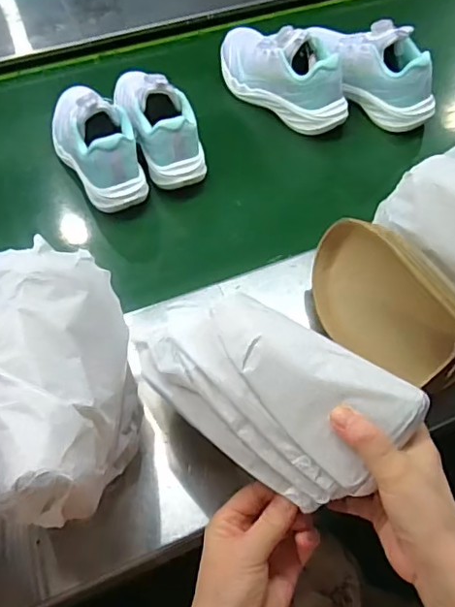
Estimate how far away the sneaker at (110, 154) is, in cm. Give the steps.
Edge pixels: (74, 86), (120, 211)
Real size parallel to the image plane: about 17.3 cm
Size in the image = sqrt((120 - 74)^2 + (211 - 86)^2) = 133 px
Focal length: about 540 px
Distance from the camera = focal length * real size / size in the image = 540 * 17.3 / 133 = 70.2 cm
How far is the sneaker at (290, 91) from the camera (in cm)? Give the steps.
Edge pixels: (222, 41), (348, 113)
Real size parallel to the image plane: about 21.3 cm
Size in the image = sqrt((348 - 222)^2 + (113 - 41)^2) = 145 px
Distance from the camera = focal length * real size / size in the image = 540 * 21.3 / 145 = 79.3 cm
